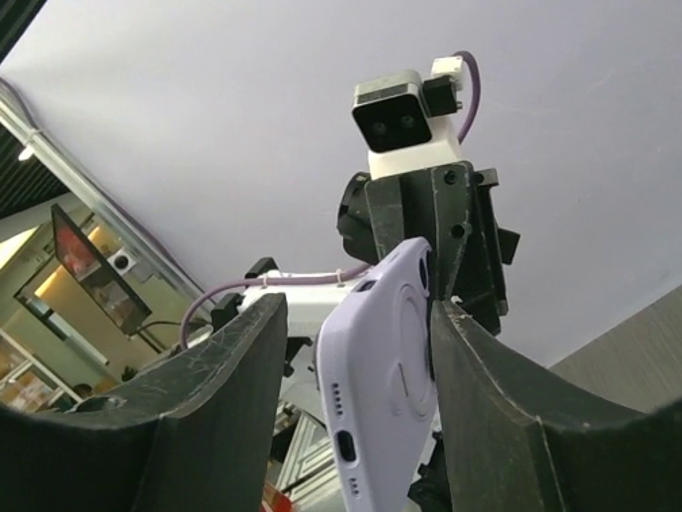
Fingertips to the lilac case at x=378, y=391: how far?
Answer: around 42 millimeters
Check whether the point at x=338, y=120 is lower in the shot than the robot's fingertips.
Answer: no
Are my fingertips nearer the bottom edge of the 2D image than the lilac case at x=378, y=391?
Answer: no
